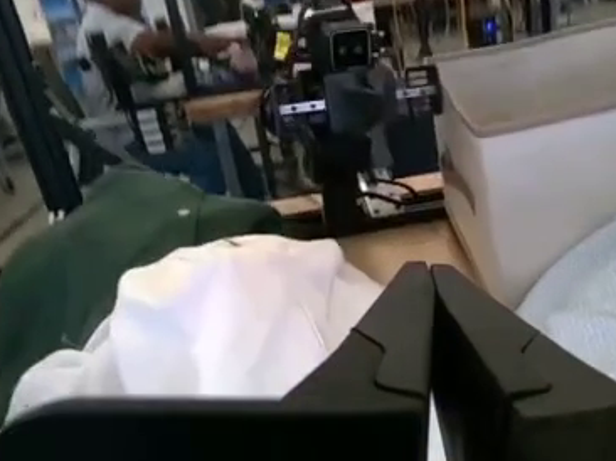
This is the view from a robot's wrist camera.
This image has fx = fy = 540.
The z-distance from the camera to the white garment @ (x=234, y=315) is 0.360 m.
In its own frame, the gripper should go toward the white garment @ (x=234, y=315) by 0.108 m to the left and 0.143 m down.
